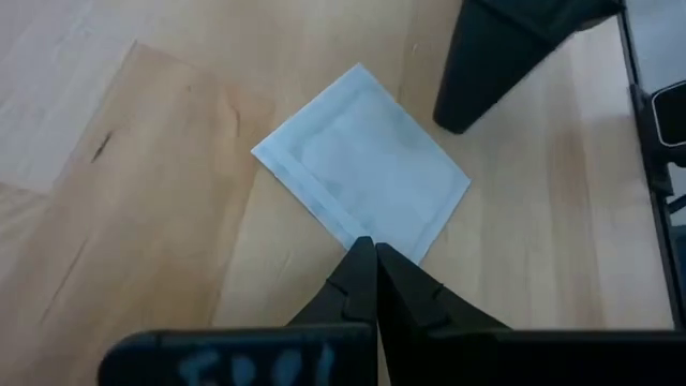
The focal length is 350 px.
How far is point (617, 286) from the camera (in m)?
0.169
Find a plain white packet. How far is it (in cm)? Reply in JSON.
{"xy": [351, 154], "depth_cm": 11.8}
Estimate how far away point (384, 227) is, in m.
0.116
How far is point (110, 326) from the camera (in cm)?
7.6
